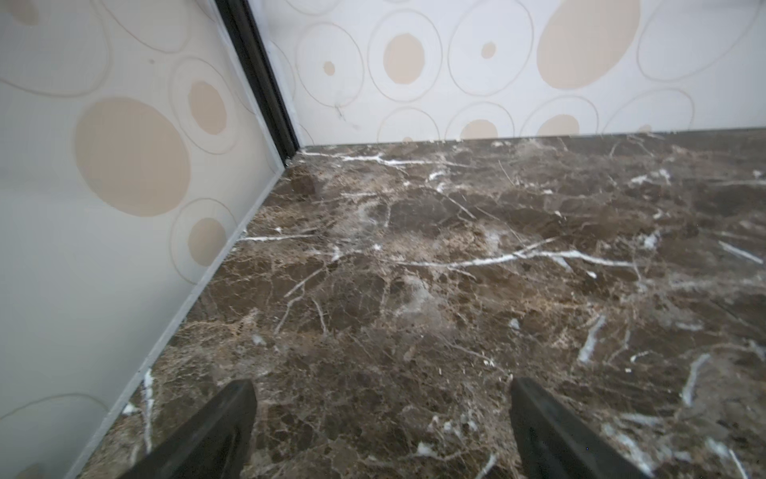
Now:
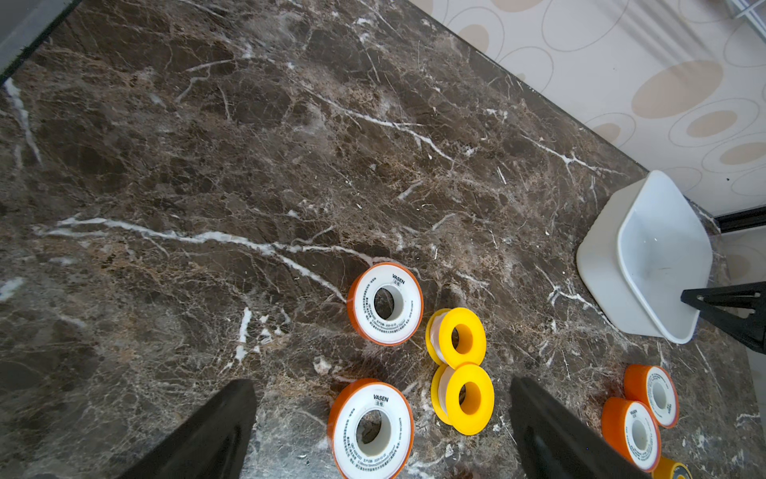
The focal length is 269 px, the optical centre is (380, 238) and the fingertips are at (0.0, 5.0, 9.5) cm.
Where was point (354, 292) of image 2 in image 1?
out of view
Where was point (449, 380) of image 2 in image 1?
out of view
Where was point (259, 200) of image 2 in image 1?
[374, 438]
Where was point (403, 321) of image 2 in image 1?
out of view
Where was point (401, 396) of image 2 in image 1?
out of view
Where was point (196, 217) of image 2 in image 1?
out of view
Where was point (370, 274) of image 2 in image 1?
out of view
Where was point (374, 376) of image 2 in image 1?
out of view
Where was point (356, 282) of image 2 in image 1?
out of view
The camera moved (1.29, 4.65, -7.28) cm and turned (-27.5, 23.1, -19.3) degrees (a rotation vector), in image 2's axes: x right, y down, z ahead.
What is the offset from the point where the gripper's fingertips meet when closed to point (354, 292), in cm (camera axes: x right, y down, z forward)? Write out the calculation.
Match in image 1: out of view, so can't triangulate
Depth ≈ 24.5 cm
Right of the camera ≈ -2.4 cm
Down from the camera ≈ 4.6 cm
Offset = (right, down, depth) - fingertips = (-2.4, 4.6, 24.5) - (0.0, 5.0, 9.5) = (-2.4, -0.4, 15.0) cm
Would closing now pinch that exact spot? no
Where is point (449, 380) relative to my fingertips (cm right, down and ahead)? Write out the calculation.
Match in image 1: out of view, so can't triangulate
Depth ≈ 25.6 cm
Right of the camera ≈ 6.6 cm
Down from the camera ≈ 12.6 cm
Offset = (right, down, depth) - fingertips = (6.6, 12.6, 25.6) - (0.0, 5.0, 9.5) = (6.6, 7.6, 16.1) cm
Would closing now pinch that exact spot? no
